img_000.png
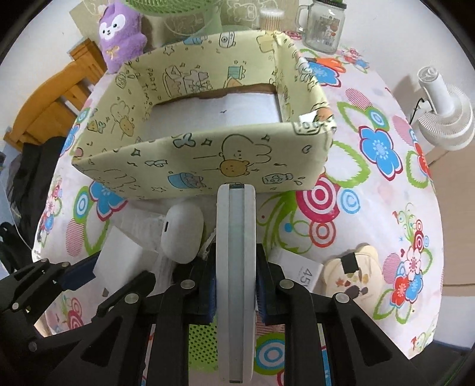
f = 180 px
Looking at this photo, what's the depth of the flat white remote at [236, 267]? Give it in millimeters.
87 millimeters

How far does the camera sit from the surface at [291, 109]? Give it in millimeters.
145 millimeters

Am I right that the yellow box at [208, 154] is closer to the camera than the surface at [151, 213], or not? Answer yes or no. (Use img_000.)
yes

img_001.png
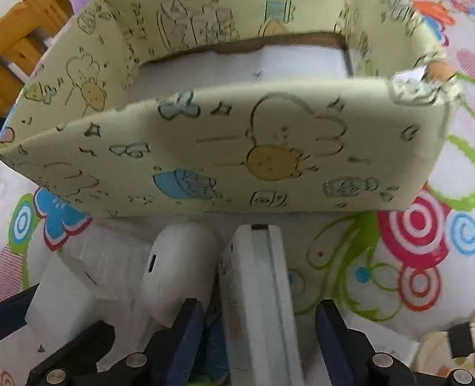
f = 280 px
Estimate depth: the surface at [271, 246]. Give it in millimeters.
115 millimeters

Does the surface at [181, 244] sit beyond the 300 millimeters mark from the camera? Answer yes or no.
no

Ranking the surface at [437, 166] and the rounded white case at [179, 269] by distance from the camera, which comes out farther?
the surface at [437, 166]

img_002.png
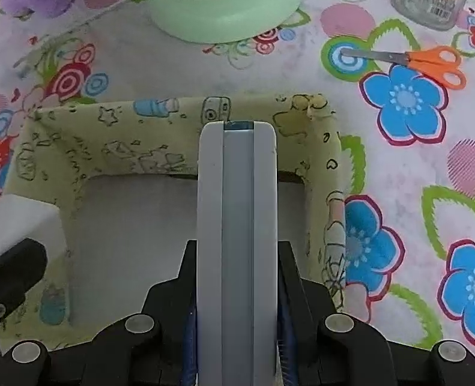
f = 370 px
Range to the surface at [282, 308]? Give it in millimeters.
91 millimeters

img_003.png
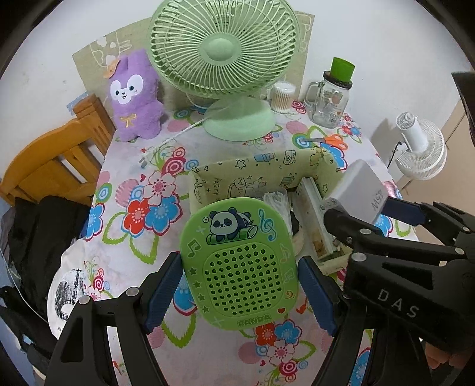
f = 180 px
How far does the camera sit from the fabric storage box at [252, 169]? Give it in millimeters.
232 millimeters

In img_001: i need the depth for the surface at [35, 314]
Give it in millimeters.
111 millimeters

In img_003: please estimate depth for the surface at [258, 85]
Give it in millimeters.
249 millimeters

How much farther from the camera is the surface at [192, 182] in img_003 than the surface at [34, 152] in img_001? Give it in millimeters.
112 millimeters

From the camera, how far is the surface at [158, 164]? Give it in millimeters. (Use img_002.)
255 millimeters

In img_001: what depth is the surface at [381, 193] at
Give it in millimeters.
115 millimeters

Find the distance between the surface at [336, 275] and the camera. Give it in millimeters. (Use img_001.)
140 millimeters

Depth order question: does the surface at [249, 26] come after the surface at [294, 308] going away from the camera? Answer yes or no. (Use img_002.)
yes

